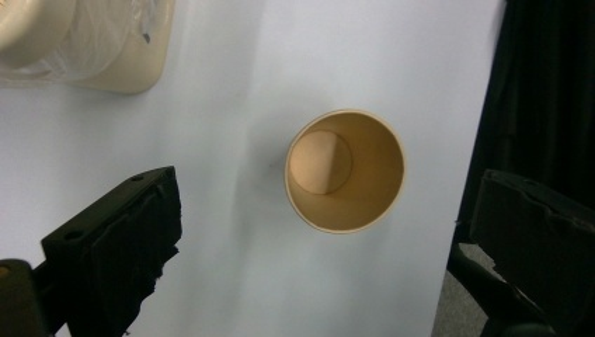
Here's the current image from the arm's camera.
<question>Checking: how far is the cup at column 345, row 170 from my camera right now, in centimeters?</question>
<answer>25.7cm.</answer>
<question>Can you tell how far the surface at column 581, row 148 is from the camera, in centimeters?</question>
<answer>23.8cm.</answer>
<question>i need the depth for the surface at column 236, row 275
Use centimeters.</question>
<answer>26.0cm.</answer>
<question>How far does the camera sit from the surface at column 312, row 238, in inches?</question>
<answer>10.4in.</answer>
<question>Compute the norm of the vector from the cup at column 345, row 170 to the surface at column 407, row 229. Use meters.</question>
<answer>0.082m.</answer>
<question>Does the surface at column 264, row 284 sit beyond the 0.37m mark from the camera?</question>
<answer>No.</answer>
